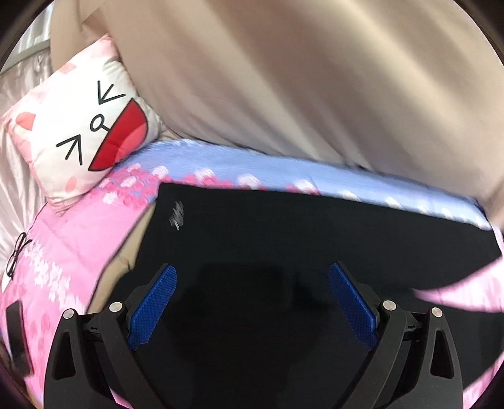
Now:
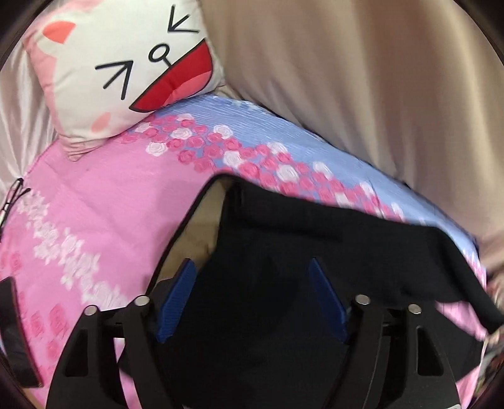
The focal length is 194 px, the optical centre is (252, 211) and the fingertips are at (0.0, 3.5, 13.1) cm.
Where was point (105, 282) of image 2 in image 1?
[72, 294]
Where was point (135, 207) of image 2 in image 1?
[93, 243]
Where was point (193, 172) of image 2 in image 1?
[132, 211]
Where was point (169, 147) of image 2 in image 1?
[118, 195]
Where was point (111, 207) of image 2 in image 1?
[79, 244]
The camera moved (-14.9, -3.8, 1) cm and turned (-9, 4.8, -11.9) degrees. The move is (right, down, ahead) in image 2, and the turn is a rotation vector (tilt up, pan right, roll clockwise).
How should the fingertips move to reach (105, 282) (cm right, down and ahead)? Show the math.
Same point in image 1: (72, 294)
Lens distortion: too large to triangulate
Depth by eye ≈ 15.6 cm
Right of the camera ≈ -16.1 cm
Down from the camera ≈ 7.7 cm
Offset = (right, down, depth) − fingertips = (-16.1, 7.7, 15.6) − (0.0, 3.5, 13.1) = (-16.1, 4.2, 2.5) cm
If I closed now, would that point be between the fingertips? no
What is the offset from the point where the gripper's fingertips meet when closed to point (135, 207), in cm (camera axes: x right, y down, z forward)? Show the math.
Same point in image 1: (93, 243)
Lens distortion: too large to triangulate
Depth by eye ≈ 21.6 cm
Right of the camera ≈ -15.1 cm
Down from the camera ≈ -0.5 cm
Offset = (right, down, depth) − fingertips = (-15.1, -0.5, 21.6) − (0.0, 3.5, 13.1) = (-15.1, -4.0, 8.5) cm
If I closed now, would that point be between the fingertips? no
